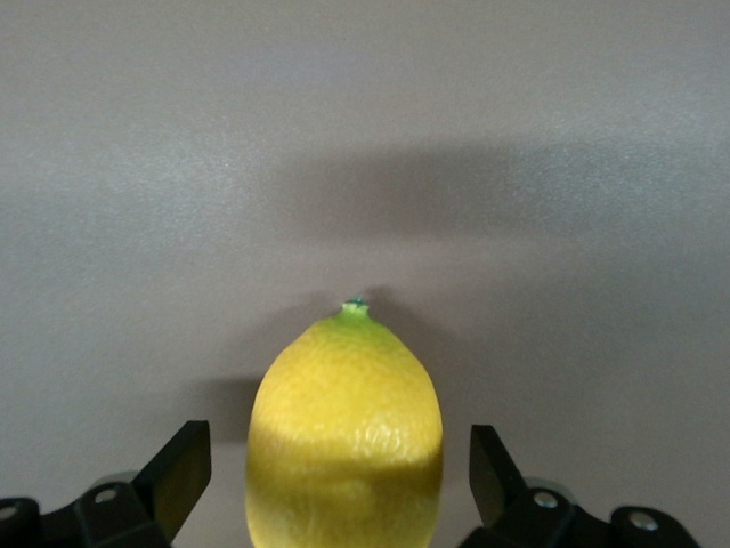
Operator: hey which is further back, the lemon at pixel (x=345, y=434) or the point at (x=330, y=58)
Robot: The point at (x=330, y=58)
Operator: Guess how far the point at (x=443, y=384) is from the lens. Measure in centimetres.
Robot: 17.5 cm
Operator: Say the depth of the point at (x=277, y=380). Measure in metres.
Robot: 0.133 m
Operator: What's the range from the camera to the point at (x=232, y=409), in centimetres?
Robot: 17.3 cm
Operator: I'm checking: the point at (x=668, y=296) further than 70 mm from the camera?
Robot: Yep
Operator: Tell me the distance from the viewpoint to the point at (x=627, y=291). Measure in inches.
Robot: 6.7 in
